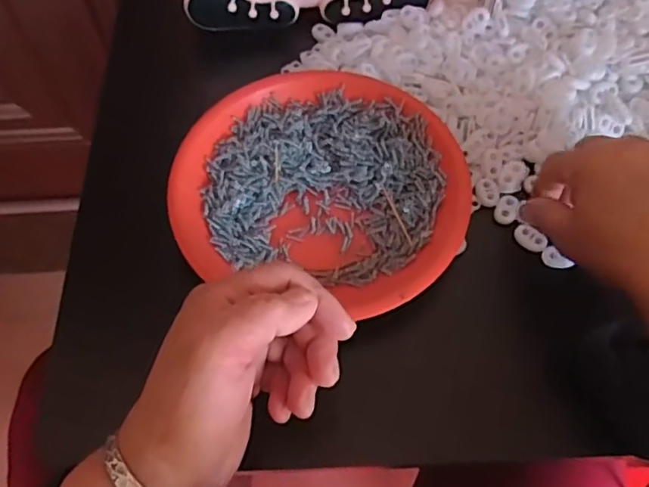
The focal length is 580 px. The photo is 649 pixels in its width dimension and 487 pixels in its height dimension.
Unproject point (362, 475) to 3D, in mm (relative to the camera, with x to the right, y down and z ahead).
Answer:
(70, 427, 1075)

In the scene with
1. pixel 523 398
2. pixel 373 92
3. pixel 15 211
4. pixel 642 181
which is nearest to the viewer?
pixel 642 181

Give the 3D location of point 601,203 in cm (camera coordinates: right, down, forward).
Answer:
(14.9, -2.1, 31.4)

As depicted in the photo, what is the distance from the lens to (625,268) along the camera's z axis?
0.303 metres

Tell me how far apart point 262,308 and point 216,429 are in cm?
5.3

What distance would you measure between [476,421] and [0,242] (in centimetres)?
153.0

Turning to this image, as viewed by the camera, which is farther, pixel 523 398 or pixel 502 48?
pixel 502 48

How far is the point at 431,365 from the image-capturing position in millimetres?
399

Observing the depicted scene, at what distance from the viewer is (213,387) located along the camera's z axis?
23.6 cm

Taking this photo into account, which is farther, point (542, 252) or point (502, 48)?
point (502, 48)

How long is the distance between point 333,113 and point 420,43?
8.5cm

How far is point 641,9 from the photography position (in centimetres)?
41.9

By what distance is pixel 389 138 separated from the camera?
41.6 centimetres

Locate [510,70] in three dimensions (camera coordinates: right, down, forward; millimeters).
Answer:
(138, -128, 433)

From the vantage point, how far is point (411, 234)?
1.256 feet

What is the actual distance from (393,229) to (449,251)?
0.044 metres

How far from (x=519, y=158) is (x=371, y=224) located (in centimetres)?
12.0

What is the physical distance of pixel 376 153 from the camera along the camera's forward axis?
413 mm

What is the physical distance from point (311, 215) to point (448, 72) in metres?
0.156

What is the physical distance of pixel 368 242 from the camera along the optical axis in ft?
1.284

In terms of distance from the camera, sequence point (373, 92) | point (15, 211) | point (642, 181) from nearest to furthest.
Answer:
1. point (642, 181)
2. point (373, 92)
3. point (15, 211)

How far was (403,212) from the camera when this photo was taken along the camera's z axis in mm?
392

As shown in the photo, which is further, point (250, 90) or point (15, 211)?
point (15, 211)
